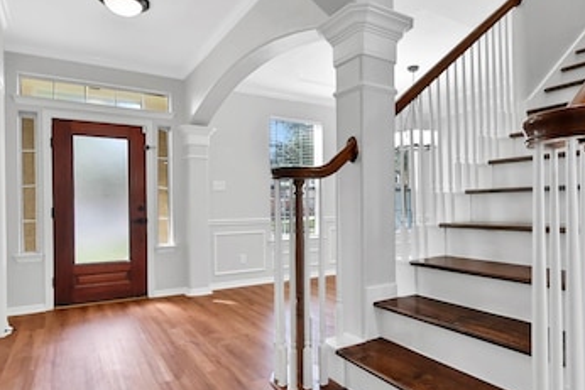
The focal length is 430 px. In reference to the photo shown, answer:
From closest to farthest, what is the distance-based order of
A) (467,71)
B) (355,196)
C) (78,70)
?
(355,196) → (467,71) → (78,70)

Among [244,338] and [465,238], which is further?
[244,338]

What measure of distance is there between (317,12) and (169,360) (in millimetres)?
2546

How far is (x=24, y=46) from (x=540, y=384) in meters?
5.03

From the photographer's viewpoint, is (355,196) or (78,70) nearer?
(355,196)

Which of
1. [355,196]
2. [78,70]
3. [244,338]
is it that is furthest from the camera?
[78,70]

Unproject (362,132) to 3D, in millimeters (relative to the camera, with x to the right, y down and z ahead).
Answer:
(340, -287, 1990)

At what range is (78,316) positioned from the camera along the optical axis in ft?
13.6

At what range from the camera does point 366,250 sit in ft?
6.47

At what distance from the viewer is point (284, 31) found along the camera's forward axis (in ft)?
10.5

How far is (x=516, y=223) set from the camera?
6.84 feet

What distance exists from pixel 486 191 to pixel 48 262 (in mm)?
4170

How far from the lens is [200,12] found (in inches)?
145

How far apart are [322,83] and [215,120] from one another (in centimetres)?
144

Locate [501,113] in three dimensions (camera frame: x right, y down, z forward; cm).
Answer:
(136, -52, 268)

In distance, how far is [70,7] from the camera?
365 centimetres

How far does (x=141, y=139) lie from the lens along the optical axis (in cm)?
494

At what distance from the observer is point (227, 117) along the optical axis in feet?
18.2

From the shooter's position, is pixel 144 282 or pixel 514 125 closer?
pixel 514 125

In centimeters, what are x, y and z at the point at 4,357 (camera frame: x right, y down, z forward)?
(-198, 114, 311)

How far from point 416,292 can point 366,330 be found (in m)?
0.38

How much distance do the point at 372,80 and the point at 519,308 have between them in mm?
1197

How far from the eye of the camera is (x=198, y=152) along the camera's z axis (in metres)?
5.05
